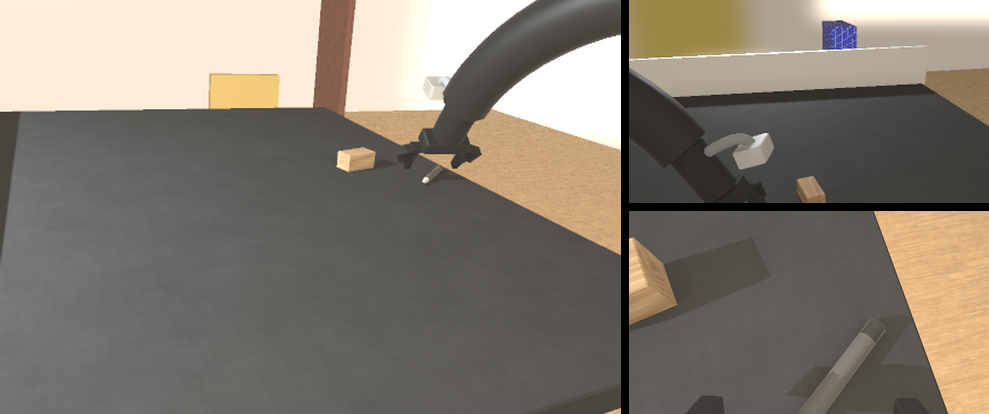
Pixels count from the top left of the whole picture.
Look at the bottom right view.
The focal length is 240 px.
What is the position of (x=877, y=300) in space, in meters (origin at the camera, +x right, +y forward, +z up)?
(0.043, 0.148, 0.008)

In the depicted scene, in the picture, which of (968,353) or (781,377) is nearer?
(781,377)

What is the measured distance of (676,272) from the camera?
0.151 meters

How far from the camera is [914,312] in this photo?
45.27 inches

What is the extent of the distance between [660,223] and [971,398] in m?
1.268

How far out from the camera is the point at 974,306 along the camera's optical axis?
1.166 metres

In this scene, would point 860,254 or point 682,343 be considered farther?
point 860,254

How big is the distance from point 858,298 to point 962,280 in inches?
51.33

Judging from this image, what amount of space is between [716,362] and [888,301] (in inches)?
4.27

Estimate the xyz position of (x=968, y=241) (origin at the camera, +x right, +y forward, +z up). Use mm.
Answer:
(858, 1279, 380)

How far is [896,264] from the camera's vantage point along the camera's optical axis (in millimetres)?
1226

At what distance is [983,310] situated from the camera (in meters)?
1.160

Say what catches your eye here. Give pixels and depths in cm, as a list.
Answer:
- pen (844, 368): 12.4 cm

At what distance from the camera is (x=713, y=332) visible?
0.457ft

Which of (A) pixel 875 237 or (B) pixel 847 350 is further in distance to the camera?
(A) pixel 875 237

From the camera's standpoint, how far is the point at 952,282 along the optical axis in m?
1.203

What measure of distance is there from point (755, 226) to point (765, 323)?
0.069 meters

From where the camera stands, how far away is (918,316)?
3.753 feet
